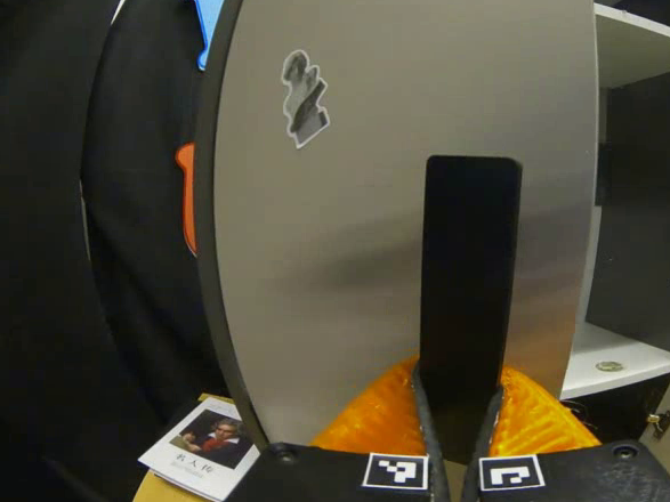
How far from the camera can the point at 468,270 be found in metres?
0.112

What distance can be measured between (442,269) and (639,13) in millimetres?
553

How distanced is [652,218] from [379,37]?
0.441 metres

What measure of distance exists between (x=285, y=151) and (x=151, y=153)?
647mm

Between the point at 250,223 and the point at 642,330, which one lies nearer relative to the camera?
the point at 250,223

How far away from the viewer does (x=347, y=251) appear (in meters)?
0.225

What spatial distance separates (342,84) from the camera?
7.81 inches

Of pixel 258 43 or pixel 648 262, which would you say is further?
pixel 648 262

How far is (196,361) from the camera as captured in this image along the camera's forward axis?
33.26 inches

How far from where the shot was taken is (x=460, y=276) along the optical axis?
113 millimetres

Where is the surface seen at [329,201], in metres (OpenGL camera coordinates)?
(-0.004, 0.034, -0.222)

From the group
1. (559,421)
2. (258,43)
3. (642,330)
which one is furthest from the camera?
(642,330)

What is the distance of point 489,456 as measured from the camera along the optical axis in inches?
2.99

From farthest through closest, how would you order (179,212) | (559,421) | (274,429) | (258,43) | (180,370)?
(180,370) > (179,212) > (274,429) > (258,43) > (559,421)

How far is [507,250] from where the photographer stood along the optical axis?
4.09 inches

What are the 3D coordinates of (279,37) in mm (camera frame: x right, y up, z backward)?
(-52, 160, -212)

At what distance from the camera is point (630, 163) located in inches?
15.18

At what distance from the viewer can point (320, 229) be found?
0.230 metres

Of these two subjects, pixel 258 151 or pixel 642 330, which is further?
pixel 642 330

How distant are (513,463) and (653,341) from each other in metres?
0.480

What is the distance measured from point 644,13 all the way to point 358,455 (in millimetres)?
611

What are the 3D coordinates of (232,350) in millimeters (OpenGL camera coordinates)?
(-95, -98, -302)

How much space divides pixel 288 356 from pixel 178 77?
73.6 cm
